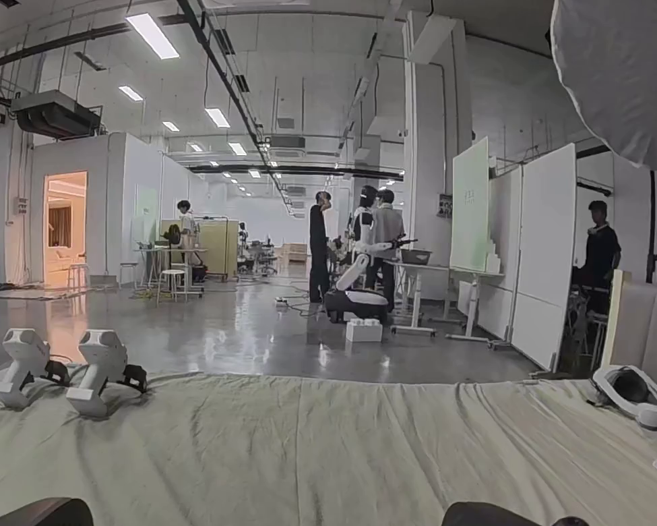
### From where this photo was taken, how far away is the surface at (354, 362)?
~2.97 meters

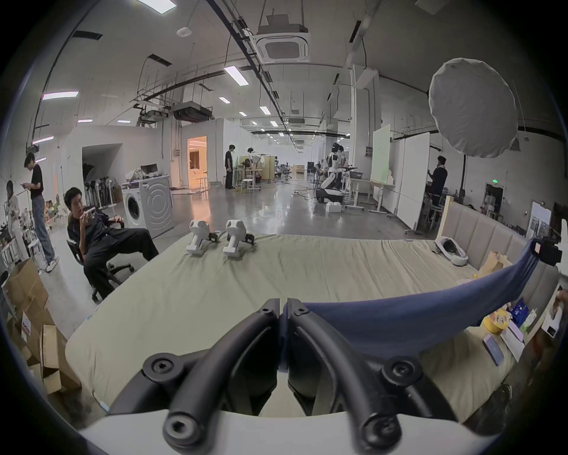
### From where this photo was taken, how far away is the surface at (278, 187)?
~6.25 meters

